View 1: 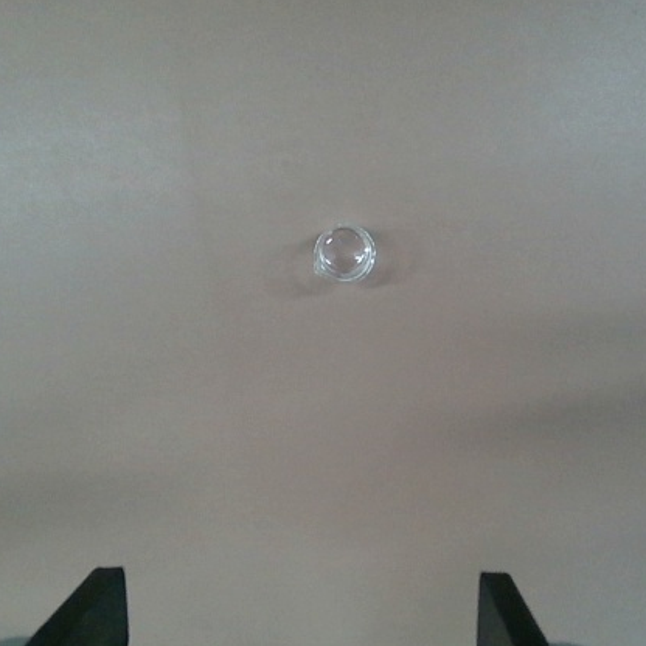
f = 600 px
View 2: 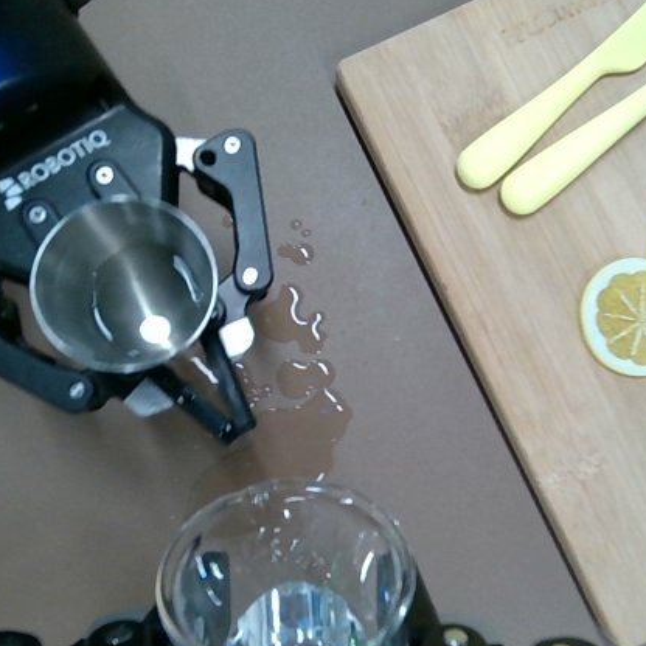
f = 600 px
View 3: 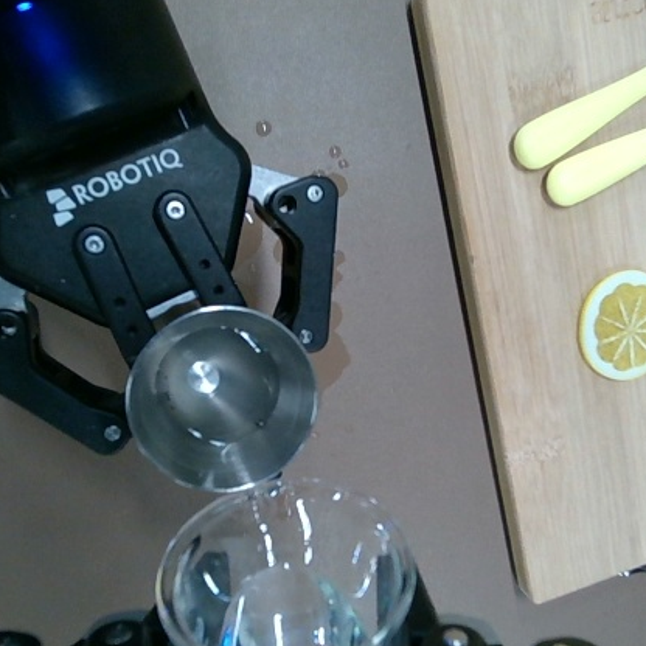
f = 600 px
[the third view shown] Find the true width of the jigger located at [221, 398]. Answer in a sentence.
I'd put it at 4.5cm.
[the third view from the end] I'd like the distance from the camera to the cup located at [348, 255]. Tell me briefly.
53.5cm or so.
